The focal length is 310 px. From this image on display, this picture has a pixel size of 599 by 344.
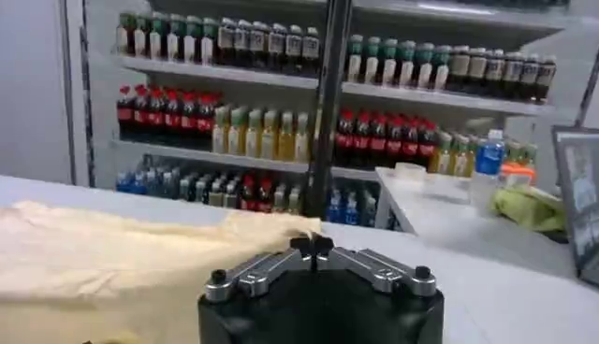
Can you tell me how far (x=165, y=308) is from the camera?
32.8cm

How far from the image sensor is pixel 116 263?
39.6 centimetres

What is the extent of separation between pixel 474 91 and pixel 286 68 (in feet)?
2.669

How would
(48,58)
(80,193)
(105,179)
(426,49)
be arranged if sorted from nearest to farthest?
(80,193), (426,49), (105,179), (48,58)

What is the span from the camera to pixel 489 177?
2.628 feet

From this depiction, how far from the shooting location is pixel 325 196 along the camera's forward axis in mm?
1300

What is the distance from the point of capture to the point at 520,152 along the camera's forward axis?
4.312 feet

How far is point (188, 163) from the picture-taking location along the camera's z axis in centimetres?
159.1

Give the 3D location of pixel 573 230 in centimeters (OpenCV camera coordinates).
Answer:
(45.2, 8.8, 51.3)

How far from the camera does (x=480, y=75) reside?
1.265 m

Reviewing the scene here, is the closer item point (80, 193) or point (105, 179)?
point (80, 193)

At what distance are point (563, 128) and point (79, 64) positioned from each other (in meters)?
2.367

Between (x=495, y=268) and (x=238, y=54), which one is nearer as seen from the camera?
(x=495, y=268)

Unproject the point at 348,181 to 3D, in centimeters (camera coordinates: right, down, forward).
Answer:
(22.6, 1.9, 154.8)

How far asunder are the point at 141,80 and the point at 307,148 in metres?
0.984

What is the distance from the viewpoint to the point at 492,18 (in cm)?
122.5

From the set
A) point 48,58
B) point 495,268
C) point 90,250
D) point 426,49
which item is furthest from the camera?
point 48,58

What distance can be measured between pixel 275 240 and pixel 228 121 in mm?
978

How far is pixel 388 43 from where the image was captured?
4.174 ft

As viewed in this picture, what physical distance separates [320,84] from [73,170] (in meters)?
1.840

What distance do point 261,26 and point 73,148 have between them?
1575 mm

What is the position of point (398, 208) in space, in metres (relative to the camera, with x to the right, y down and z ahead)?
(0.234, 0.076, 0.762)

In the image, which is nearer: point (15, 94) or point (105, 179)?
point (105, 179)
